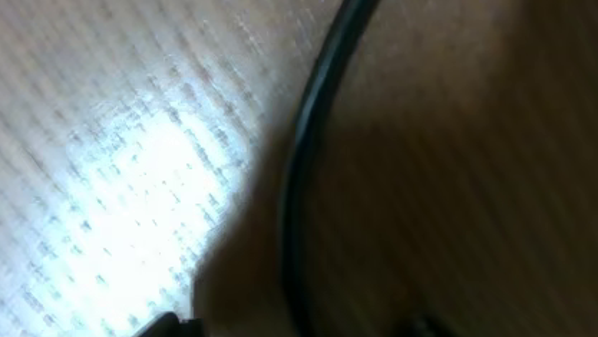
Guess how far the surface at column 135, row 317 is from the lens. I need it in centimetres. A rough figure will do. Around 10 cm.
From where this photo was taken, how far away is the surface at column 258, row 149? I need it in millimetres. That's 89 mm.
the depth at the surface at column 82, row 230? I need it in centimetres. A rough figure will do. 10 cm from the camera.
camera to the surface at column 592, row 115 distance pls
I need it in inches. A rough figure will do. It's about 3 in away.
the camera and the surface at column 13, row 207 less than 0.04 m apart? No.
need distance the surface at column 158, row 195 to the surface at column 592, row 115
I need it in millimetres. They're about 82 mm apart.
